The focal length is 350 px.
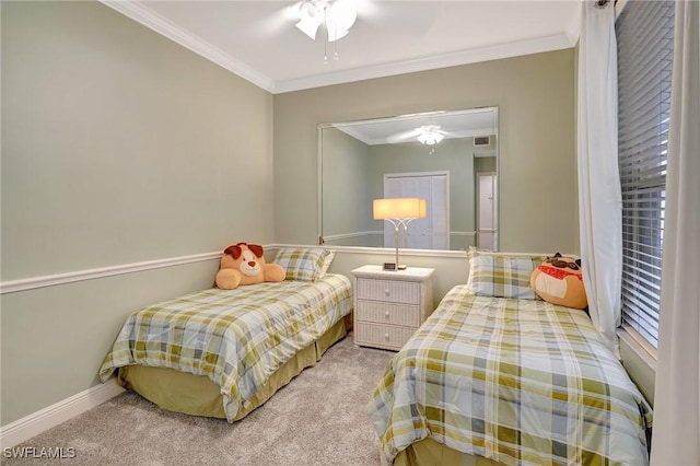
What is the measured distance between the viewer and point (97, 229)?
2.25m

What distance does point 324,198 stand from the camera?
378 cm

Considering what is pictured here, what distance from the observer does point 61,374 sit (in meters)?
2.07

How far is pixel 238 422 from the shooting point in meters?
2.04

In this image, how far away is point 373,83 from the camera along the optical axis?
11.5ft

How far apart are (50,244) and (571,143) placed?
3681 mm

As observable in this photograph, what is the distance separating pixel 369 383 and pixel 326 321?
675 millimetres

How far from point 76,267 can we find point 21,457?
987 millimetres

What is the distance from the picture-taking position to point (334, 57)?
3.18m

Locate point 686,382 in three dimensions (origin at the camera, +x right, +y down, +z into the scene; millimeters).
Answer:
(821, 364, 862)

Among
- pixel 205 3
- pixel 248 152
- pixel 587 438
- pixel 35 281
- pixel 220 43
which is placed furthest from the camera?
pixel 248 152

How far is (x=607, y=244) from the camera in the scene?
70.7 inches

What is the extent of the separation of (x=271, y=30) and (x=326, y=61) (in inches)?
19.9

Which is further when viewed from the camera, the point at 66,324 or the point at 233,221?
the point at 233,221

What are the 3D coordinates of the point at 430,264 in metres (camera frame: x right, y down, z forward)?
(0.76, 0.30, 3.35)

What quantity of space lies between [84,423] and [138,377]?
0.34 metres

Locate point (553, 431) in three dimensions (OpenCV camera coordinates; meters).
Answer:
(0.76, 0.74, 1.31)

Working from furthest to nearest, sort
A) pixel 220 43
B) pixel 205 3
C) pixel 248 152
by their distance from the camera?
pixel 248 152, pixel 220 43, pixel 205 3

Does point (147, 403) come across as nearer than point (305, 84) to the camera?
Yes

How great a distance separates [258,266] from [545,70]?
2.95 metres

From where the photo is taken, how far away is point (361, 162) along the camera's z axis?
12.0 feet

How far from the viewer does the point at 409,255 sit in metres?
3.44

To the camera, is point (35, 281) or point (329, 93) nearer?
point (35, 281)
